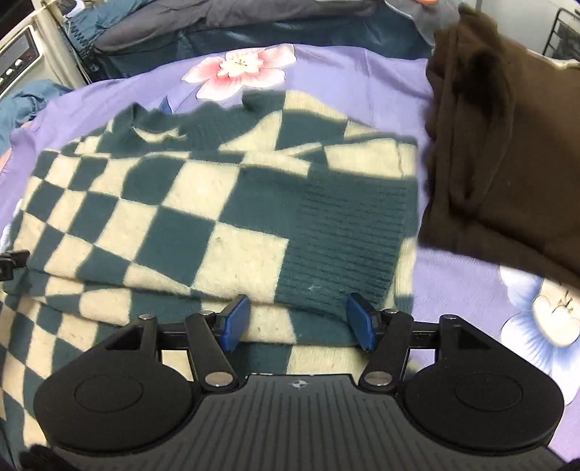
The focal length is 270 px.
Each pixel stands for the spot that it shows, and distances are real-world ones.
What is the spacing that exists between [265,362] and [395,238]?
108 mm

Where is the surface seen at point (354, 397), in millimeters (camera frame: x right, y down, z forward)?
(12, 36, 51)

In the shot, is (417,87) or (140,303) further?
(417,87)

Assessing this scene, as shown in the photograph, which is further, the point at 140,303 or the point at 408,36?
the point at 408,36

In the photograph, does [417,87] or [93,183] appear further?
[417,87]

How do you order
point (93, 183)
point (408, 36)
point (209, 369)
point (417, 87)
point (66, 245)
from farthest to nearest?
point (408, 36) > point (417, 87) > point (93, 183) > point (66, 245) > point (209, 369)

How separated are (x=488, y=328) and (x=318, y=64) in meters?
0.343

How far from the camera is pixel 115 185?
0.688 feet

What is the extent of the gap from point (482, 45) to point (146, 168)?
0.958 ft

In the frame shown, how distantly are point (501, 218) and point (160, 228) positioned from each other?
24.7cm

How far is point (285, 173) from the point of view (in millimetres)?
190

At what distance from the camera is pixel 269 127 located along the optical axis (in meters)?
0.233

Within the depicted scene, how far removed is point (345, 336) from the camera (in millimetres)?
141

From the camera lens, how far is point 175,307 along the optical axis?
159mm

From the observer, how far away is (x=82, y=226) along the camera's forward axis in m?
0.191

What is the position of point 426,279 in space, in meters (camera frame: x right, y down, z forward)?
(0.086, 0.030, 0.166)

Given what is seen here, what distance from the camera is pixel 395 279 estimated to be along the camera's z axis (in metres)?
0.152

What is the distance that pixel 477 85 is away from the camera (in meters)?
0.141

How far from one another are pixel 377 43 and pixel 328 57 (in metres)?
0.320

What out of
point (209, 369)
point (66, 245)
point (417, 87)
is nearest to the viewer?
point (209, 369)

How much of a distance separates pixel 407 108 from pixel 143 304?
11.73 inches

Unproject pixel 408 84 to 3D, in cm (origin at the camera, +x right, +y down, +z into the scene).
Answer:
(12.7, -17.3, 25.8)

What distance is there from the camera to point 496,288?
15.3cm
